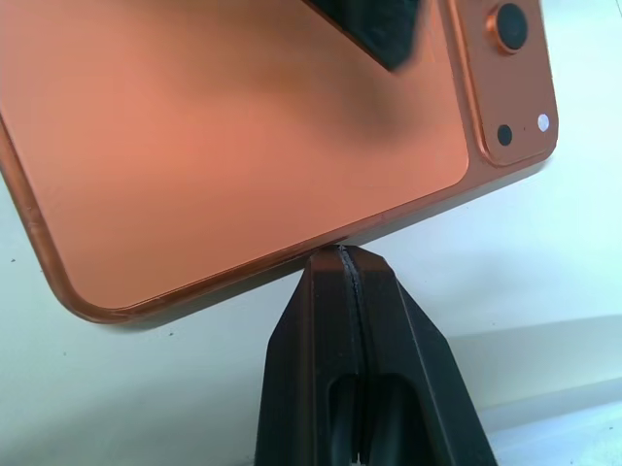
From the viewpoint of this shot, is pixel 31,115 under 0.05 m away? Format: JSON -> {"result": false}
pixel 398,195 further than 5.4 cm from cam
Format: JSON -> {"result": true}
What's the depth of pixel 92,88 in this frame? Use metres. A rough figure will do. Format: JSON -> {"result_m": 0.07}
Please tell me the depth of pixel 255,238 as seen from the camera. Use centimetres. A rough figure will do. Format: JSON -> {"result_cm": 9}
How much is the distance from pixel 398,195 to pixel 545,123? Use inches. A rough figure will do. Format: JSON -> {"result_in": 3}
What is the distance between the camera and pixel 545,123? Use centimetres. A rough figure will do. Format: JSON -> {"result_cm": 13}
